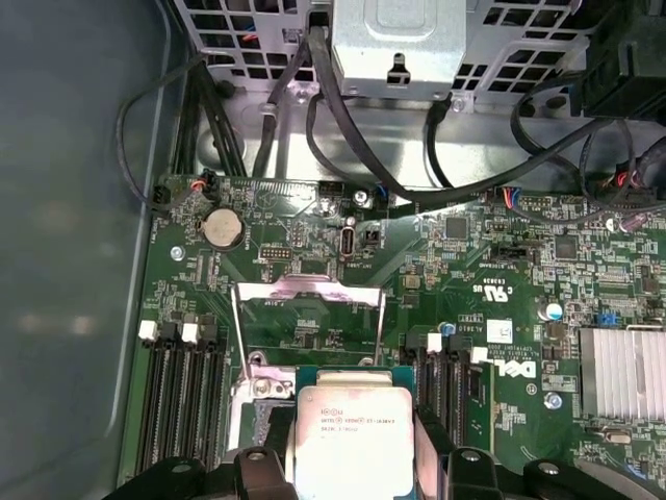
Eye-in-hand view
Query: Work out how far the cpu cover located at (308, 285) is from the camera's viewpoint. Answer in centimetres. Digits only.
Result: 16.3
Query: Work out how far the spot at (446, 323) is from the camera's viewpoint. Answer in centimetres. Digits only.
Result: 20.9
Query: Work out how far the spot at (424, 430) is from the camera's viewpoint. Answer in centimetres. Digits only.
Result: 12.9
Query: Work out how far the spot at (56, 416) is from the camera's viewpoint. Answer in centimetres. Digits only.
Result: 15.5
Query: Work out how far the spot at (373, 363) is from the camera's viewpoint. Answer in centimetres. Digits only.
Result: 20.6
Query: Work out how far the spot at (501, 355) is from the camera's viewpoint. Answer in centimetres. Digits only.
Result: 20.7
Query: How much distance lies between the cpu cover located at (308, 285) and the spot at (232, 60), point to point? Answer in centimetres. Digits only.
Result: 14.1
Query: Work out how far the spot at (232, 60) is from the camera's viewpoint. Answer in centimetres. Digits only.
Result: 22.5
